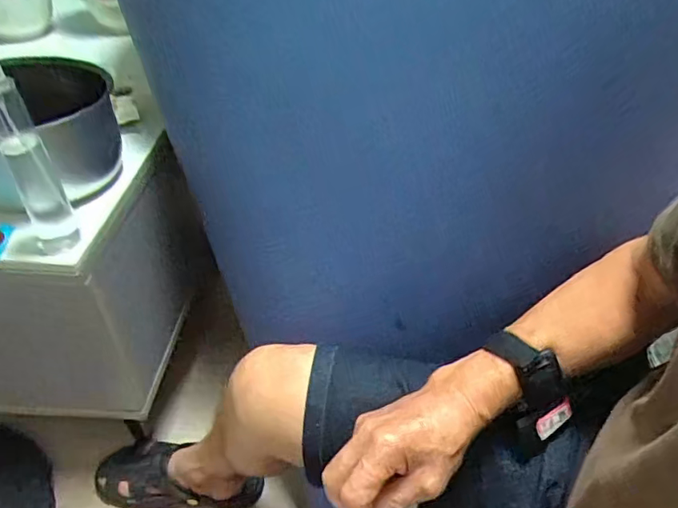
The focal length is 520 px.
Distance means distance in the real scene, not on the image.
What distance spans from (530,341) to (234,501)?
604mm

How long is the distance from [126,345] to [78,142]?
272 millimetres

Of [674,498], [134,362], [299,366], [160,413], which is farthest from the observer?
[160,413]

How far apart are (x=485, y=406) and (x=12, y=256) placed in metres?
0.494

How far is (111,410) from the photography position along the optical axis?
29.78 inches

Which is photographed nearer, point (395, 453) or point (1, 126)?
point (395, 453)

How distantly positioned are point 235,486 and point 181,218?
1.369 feet

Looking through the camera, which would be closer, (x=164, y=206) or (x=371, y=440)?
(x=371, y=440)

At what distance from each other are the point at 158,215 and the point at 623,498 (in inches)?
22.29

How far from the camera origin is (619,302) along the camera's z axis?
15.91 inches

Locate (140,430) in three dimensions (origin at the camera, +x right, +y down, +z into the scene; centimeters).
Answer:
(-32.4, 29.3, 86.8)

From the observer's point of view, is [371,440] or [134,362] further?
[134,362]

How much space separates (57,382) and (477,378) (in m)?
0.596

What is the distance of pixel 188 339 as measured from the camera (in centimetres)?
87.1

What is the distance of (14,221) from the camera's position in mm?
606

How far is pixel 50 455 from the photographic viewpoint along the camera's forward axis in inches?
35.29

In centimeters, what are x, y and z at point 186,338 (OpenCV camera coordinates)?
(-24.6, 13.9, 86.5)

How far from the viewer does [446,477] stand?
37.5 cm

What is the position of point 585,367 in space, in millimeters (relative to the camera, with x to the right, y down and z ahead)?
(205, 95, 416)

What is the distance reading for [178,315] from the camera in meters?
0.778

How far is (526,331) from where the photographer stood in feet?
1.397

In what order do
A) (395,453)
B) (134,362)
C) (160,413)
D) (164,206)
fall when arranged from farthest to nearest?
1. (160,413)
2. (134,362)
3. (164,206)
4. (395,453)

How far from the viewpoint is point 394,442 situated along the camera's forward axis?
1.196ft
